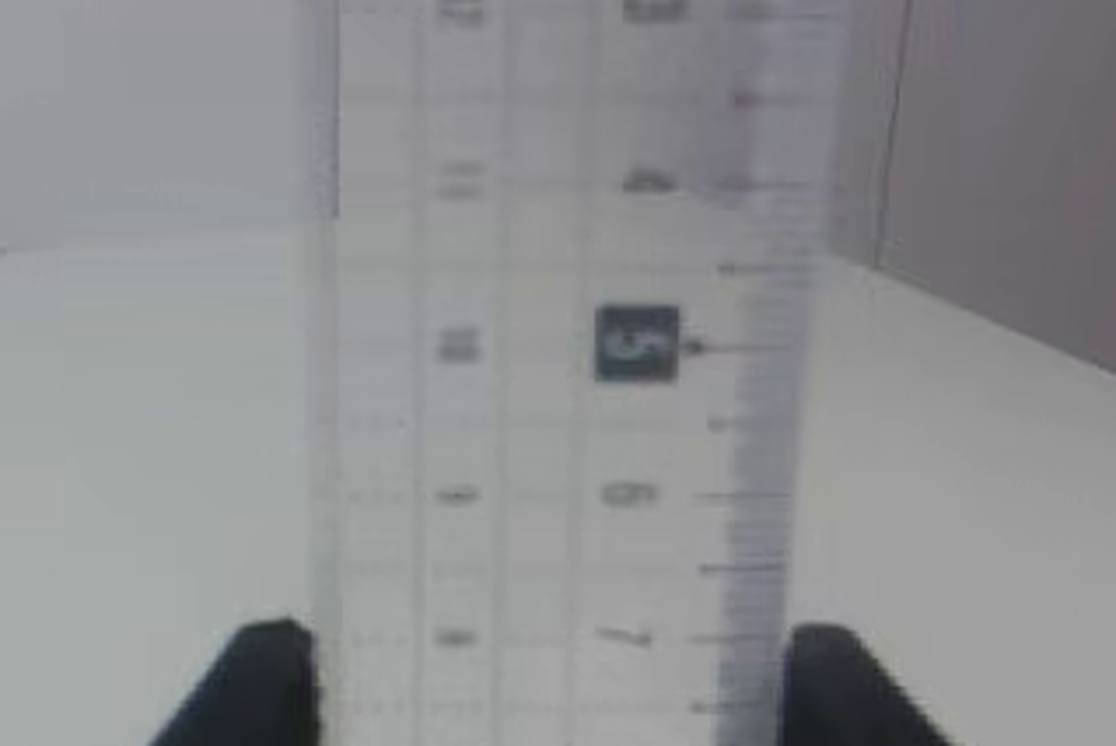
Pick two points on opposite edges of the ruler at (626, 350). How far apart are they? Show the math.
True size ~ 2.9 cm
Edges: (320, 350), (802, 350)
Apparent size = 802 - 320 = 482 px
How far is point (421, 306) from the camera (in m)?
0.102
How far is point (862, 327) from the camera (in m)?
0.810
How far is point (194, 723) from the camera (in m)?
0.101
